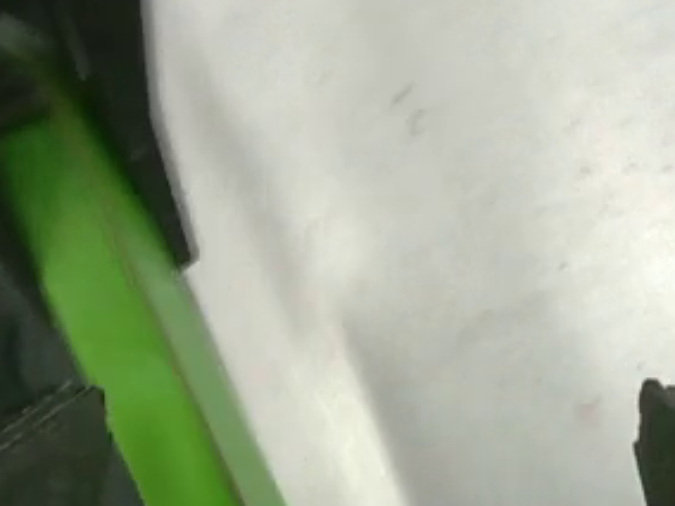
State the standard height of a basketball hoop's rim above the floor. 10 feet (about 3.05 m)
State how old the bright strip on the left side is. I can't tell its age from a photo.
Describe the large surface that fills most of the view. A pale, scuffed, slightly shiny surface
What distance separates the point seen at (153, 395) from the camera in centimetres? ~18.0 centimeters
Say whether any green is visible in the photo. Yes, there is green
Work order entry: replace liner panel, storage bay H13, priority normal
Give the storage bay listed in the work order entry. The storage bay listed is H13.
Let me know whether the surface at (431, 198) is farther from the camera than 50 centimeters. Yes or no? No
